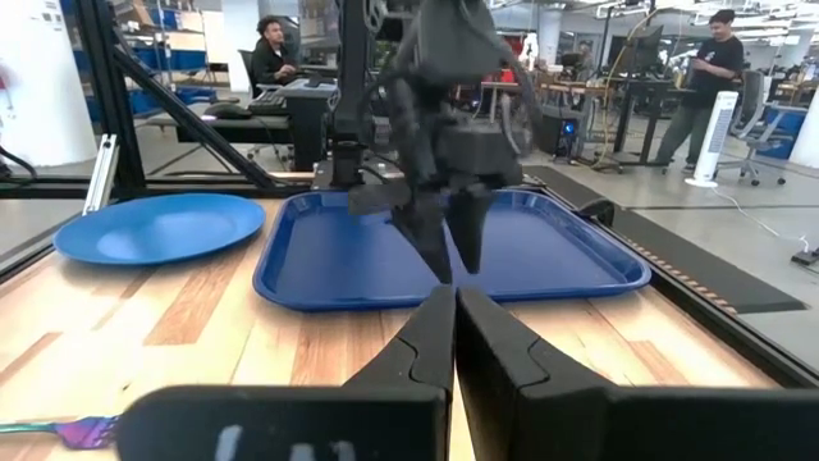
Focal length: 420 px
The sideways correction needed to align the end effector with the fork near (x=86, y=434) is 223 mm to the left.
For the arm to point straight at the fork near (x=86, y=434), its up/down shift in the gripper's own frame is 164 mm down.
In the pointing direction, the distance still to close between the jaws and the fork near (x=86, y=434) is 114 mm.
